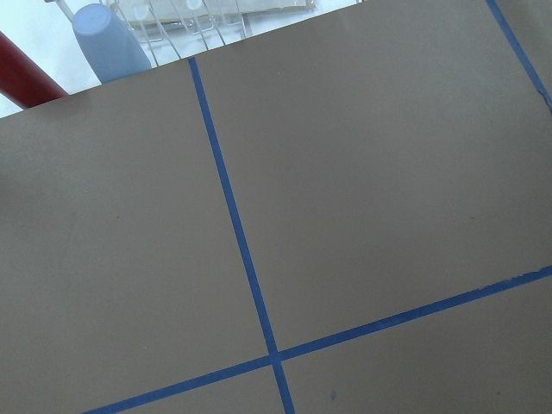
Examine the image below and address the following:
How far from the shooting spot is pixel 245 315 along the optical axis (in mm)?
450

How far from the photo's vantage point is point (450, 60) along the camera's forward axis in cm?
50.9

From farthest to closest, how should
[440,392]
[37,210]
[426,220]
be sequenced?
1. [37,210]
2. [426,220]
3. [440,392]

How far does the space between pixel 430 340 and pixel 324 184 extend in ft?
0.681

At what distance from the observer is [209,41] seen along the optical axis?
64.5cm

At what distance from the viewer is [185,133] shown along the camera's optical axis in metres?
0.515

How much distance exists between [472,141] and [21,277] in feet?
1.863

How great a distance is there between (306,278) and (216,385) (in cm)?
15.2

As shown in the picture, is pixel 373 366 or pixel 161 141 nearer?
pixel 373 366

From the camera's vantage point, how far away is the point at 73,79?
64.7cm

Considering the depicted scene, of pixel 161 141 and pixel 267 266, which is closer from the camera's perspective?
pixel 267 266

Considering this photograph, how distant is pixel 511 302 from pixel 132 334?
16.46 inches

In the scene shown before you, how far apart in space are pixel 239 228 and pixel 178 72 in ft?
0.768

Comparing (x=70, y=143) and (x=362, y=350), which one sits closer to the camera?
(x=362, y=350)

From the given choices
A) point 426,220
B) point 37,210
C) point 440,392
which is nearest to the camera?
point 440,392

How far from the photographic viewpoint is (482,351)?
1.376ft

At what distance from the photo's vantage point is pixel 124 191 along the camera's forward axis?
0.502m

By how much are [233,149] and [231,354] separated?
0.243 metres

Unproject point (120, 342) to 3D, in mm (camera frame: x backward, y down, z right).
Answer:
(-455, 151, -177)

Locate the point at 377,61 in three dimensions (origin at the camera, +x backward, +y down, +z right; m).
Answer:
(-0.518, -0.191, 0.130)

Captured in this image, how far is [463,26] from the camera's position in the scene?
52.0 cm

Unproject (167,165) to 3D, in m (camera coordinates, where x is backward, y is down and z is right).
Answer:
(-0.506, -0.056, -0.137)

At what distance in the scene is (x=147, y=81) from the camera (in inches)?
21.27
